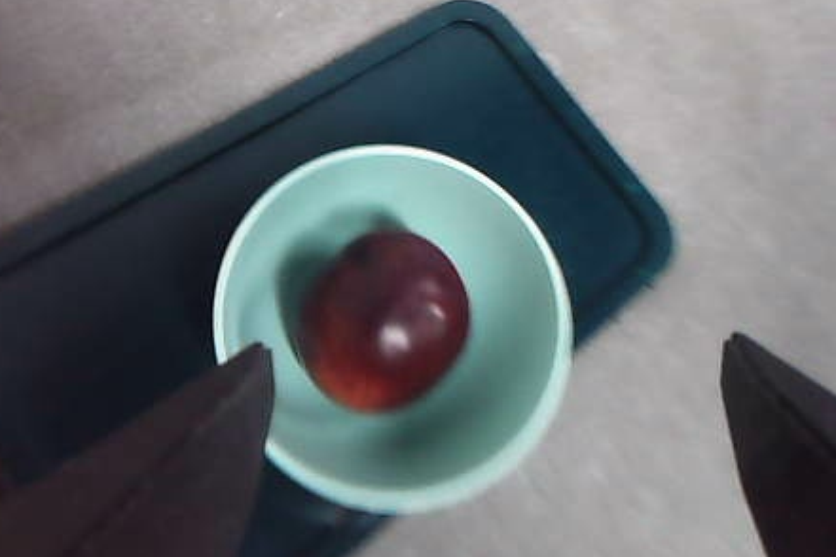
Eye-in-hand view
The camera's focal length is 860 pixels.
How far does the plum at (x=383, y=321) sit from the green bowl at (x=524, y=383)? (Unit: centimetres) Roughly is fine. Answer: 6 centimetres
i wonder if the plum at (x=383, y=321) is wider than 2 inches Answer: Yes
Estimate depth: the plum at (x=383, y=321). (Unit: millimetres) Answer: 297 millimetres
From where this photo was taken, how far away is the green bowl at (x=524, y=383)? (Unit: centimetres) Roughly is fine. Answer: 31 centimetres
